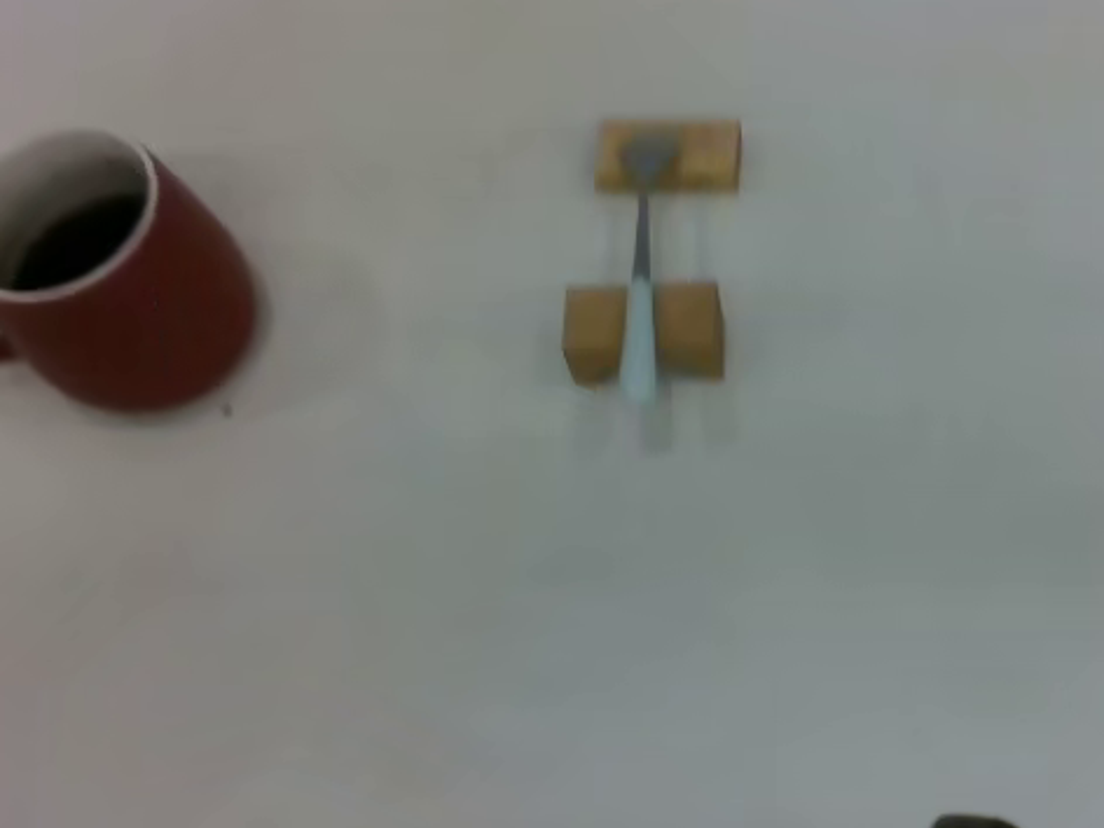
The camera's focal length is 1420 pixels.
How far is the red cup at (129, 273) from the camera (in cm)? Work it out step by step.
Actual span ≈ 10.1 cm
Endpoints: (129, 141), (129, 410)
Span in pixels = 410 - 141 = 269 px
Depth = focal length * actual span / span in pixels = 1420 * 10.1 / 269 = 53.3 cm
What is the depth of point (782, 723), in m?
0.50
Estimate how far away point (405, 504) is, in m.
0.54
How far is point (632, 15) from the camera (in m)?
0.63
